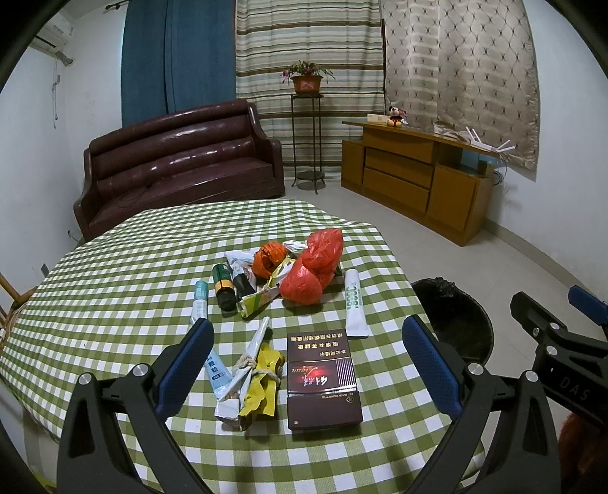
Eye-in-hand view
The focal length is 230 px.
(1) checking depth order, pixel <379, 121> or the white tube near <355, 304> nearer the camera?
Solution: The white tube near <355, 304>.
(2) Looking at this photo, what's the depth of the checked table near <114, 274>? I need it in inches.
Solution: 11.7in.
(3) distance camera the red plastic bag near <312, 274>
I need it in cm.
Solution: 20.0cm.
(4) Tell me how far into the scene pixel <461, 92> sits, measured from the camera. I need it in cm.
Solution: 111.0cm.
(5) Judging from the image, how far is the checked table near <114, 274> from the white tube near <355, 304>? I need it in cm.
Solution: 38.5cm.
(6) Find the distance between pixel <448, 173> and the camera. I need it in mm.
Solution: 1146mm.
